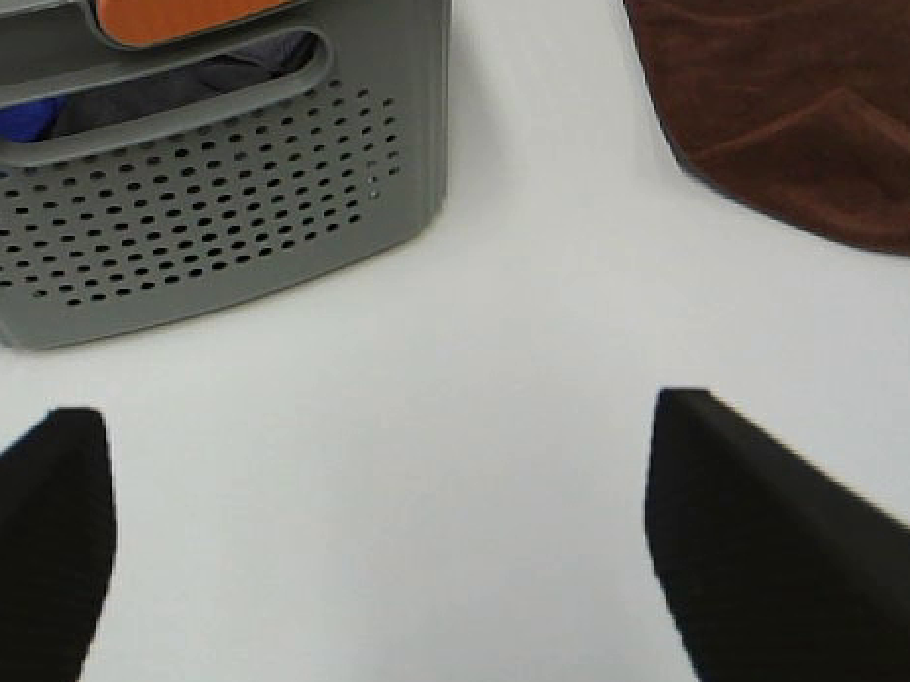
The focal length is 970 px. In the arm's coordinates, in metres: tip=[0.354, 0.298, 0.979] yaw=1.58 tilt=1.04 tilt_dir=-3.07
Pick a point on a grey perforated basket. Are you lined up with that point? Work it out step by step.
Grey perforated basket: at (199, 160)
Going straight down, the gripper lands: below the picture
Offset right in the picture ≈ -0.076 m
Offset up in the picture ≈ 0.190 m
Picture right, in the arm's axes = (cos(yaw), sin(yaw)) = (cos(1.58), sin(1.58)) = (-0.009, 1.000)
Picture up, in the arm's axes = (-sin(yaw), cos(yaw)) = (-1.000, -0.009)
Move = offset right · picture right + offset up · picture up = -0.076 · (-0.009, 1.000) + 0.190 · (-1.000, -0.009) = (-0.189, -0.078) m
Target = tip + move = (0.354, 0.298) + (-0.189, -0.078) = (0.165, 0.220) m
Distance to move = √((-0.189)² + (-0.078)²) = 0.204 m
Lined up (within 0.02 m)? 0.204 ≥ 0.02, so no
